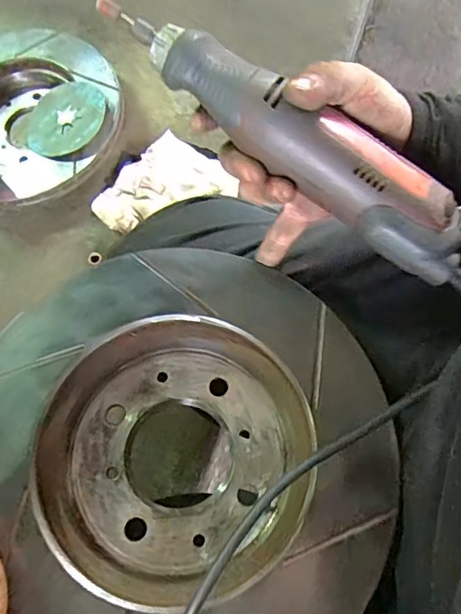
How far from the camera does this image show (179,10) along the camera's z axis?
0.709m

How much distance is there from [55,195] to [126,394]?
357 mm

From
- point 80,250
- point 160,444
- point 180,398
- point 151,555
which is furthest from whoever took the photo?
point 80,250

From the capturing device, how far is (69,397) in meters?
0.307

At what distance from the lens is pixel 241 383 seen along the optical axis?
0.350m

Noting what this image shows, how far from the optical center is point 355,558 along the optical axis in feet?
0.921

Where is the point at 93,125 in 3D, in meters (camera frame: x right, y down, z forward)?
(-0.163, -0.217, 0.600)

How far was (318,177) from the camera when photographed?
27.0 centimetres

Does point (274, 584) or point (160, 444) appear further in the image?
point (160, 444)

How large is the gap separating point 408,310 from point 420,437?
80 millimetres

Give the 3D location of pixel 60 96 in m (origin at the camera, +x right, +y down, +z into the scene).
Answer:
(-0.218, -0.271, 0.646)

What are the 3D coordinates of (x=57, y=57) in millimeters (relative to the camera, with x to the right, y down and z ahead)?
(-226, -327, 655)

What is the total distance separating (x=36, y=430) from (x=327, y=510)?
0.171 meters

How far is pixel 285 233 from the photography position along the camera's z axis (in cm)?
32.6

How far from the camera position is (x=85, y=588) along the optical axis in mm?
268

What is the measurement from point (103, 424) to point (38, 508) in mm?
68

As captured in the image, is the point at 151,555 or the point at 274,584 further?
the point at 151,555

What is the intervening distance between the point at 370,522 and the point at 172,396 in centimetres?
14.4

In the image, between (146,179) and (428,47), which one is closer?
(146,179)

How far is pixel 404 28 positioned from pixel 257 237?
0.844 metres

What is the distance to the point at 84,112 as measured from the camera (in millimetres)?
621

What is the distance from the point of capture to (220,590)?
0.901 feet

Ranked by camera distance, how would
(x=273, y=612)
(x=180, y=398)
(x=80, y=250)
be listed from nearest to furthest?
(x=273, y=612) → (x=180, y=398) → (x=80, y=250)
